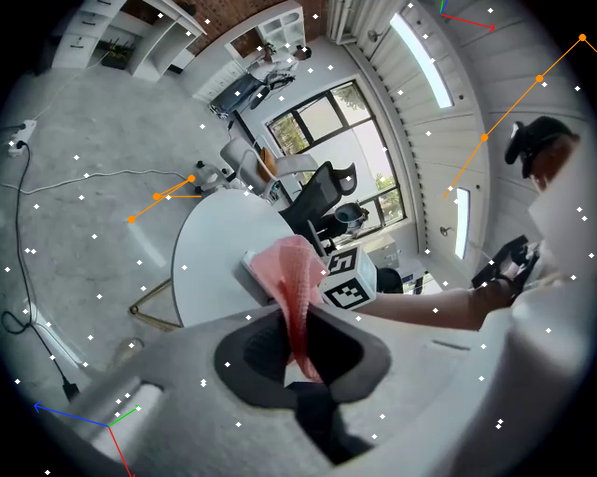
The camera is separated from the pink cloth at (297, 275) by 0.09 m.
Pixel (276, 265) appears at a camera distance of 0.10 m.
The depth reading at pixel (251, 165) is 0.99 m.
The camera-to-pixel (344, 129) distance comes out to 2.54 m.
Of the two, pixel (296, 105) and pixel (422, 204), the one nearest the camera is pixel (296, 105).
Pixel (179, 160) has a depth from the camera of 0.88 m.
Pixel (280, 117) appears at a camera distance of 2.53 m.
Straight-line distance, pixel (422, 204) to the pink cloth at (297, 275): 4.04 m.
